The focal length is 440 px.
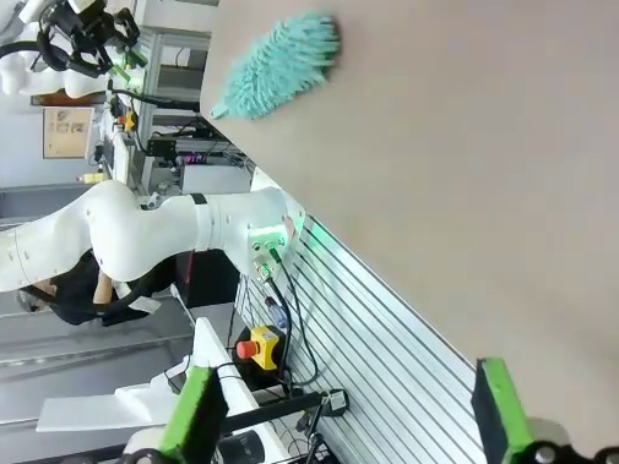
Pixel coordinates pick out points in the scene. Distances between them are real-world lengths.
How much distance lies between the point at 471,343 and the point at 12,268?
0.76m

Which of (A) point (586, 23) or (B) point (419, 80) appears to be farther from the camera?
(B) point (419, 80)

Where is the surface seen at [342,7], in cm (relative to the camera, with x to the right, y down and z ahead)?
(3.9, -28.9, 51.9)

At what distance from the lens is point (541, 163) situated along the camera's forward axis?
32.1cm

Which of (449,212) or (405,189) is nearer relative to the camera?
(449,212)

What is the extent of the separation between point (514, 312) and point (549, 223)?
3.35 inches

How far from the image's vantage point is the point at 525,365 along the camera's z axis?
0.34 m

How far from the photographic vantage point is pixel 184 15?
3293mm

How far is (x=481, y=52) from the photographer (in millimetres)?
360

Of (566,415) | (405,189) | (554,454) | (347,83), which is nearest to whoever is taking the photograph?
(554,454)

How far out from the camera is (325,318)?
833 mm

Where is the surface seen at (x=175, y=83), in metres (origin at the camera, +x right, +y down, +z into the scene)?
(-0.798, -0.888, 2.467)

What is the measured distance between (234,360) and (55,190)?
4.86 meters

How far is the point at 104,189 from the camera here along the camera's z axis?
2.444 ft

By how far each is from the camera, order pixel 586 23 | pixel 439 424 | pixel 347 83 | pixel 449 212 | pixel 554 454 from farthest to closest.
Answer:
pixel 439 424
pixel 347 83
pixel 449 212
pixel 586 23
pixel 554 454

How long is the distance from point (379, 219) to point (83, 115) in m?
2.60

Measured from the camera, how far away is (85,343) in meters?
3.42

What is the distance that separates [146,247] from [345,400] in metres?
0.46

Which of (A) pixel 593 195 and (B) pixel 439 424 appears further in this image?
(B) pixel 439 424

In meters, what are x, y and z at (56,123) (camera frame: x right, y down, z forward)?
(-1.605, -0.711, 2.449)

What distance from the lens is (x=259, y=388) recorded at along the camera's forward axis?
1.00m

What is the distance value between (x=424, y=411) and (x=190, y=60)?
9.179ft

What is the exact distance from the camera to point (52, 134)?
2.48m
